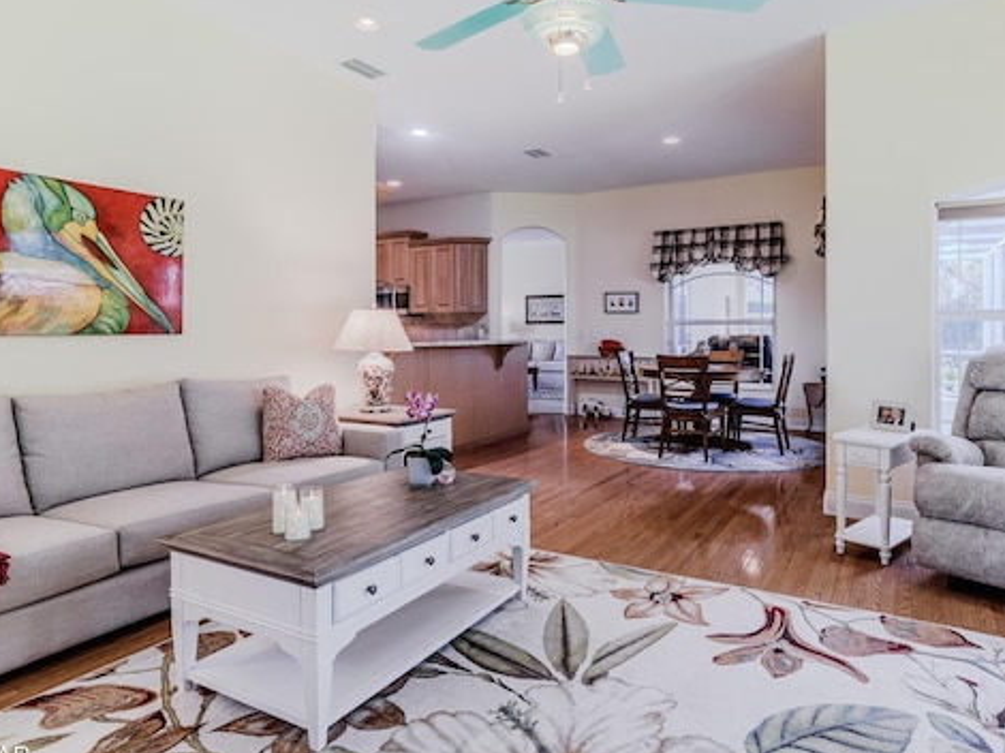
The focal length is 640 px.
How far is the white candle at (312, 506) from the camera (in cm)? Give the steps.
Opposite edges: (311, 485), (318, 532)
Physical span ≈ 15.4 cm
Span in the image = √((318 − 311)² + (532 − 485)²) = 48 px
Depth = focal length × physical span ÷ span in the image = 640 × 15.4 ÷ 48 = 205.3 cm
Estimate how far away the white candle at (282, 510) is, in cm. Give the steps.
Opposite edges: (282, 484), (281, 536)
Physical span ≈ 16.6 cm
Span in the image = √((282 − 281)² + (536 − 484)²) = 52 px
Depth = focal length × physical span ÷ span in the image = 640 × 16.6 ÷ 52 = 204.3 cm
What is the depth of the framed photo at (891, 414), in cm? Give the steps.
Opposite edges: (869, 420), (913, 428)
Physical span ≈ 24.8 cm
Span in the image = √((913 − 869)² + (428 − 420)²) = 45 px
Depth = focal length × physical span ÷ span in the image = 640 × 24.8 ÷ 45 = 352.7 cm
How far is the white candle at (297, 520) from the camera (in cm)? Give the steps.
Opposite edges: (293, 501), (297, 541)
Physical span ≈ 12.7 cm
Span in the image = √((297 − 293)² + (541 − 501)²) = 40 px
Depth = focal length × physical span ÷ span in the image = 640 × 12.7 ÷ 40 = 203.2 cm
